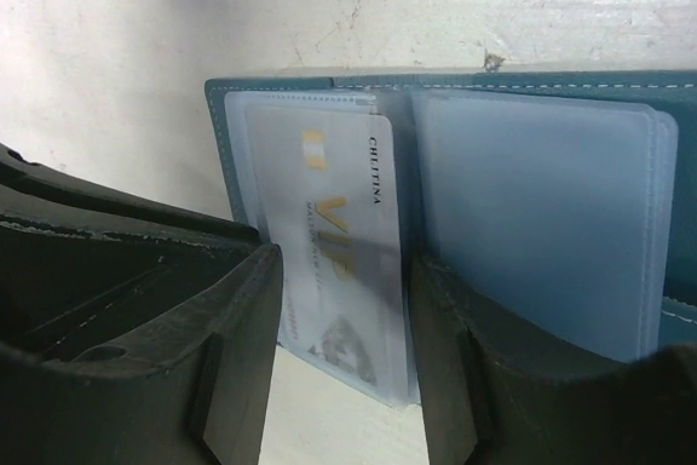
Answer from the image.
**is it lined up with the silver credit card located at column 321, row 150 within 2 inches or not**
yes

